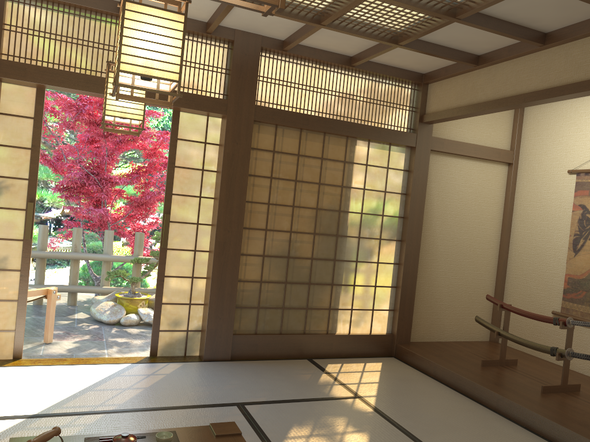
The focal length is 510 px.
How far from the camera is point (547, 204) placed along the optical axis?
18.1 ft

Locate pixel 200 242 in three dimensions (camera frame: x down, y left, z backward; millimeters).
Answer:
(201, 875, -4744)

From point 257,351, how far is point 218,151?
76.0 inches

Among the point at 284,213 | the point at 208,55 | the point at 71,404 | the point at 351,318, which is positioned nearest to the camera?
the point at 71,404

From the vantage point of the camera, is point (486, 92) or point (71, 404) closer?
point (71, 404)

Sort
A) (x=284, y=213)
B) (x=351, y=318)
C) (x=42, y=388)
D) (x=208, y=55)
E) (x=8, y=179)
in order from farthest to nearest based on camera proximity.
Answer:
(x=351, y=318), (x=284, y=213), (x=208, y=55), (x=8, y=179), (x=42, y=388)

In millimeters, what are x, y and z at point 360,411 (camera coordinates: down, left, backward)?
(1414, -484, -3782)

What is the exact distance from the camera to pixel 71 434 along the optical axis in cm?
300

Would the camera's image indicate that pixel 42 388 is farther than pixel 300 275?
No

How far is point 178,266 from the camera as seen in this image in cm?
468

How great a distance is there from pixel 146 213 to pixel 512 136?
17.3 feet

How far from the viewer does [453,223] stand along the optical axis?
5694mm

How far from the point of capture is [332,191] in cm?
512

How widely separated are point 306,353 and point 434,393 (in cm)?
130

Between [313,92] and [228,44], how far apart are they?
923 mm

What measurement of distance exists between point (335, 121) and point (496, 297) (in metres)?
2.88

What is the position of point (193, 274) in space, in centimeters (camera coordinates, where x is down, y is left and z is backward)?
(49, 94, -473)

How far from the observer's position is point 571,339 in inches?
170

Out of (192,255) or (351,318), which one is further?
(351,318)

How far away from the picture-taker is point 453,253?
18.8ft

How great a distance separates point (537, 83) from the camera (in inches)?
160

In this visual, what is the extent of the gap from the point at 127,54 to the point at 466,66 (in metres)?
3.78

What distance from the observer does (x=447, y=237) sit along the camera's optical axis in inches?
223
